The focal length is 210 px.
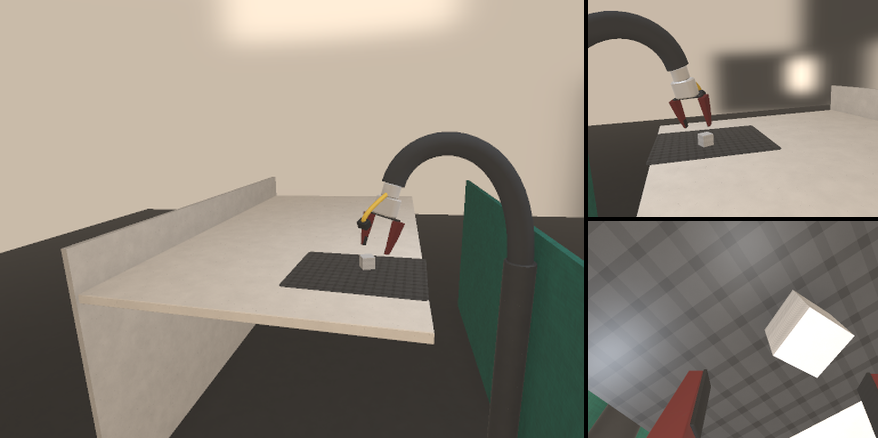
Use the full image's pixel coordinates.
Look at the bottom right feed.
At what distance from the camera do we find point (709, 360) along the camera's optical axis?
0.188 metres

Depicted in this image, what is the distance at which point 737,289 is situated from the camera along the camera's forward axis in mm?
160

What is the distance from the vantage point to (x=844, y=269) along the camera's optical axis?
15.3 cm

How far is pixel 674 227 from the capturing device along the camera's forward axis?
0.469ft

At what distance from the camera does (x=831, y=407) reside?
216 mm

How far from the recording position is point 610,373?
0.632 ft

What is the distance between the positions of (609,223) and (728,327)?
0.337 feet

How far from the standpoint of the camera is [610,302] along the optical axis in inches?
6.51

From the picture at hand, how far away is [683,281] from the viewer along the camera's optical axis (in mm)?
158

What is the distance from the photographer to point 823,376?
197 mm

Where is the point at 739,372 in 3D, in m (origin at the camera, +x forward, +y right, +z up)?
(0.194, 0.007, -0.040)

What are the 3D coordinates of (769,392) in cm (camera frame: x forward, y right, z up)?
(20.5, 3.6, -6.2)

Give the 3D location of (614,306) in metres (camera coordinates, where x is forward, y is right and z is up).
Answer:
(0.167, -0.086, 0.017)

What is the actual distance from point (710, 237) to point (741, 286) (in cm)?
4.0
